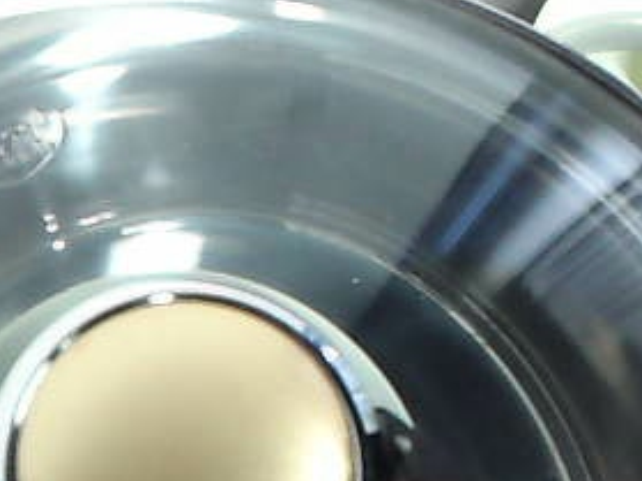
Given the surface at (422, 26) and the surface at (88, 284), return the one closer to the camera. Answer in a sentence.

The closer one is the surface at (88, 284).

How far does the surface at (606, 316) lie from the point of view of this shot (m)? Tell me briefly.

0.185 metres from the camera.

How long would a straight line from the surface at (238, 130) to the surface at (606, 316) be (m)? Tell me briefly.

Approximately 0.071 metres.

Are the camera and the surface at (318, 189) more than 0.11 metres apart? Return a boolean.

True

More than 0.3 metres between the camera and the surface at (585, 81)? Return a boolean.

False

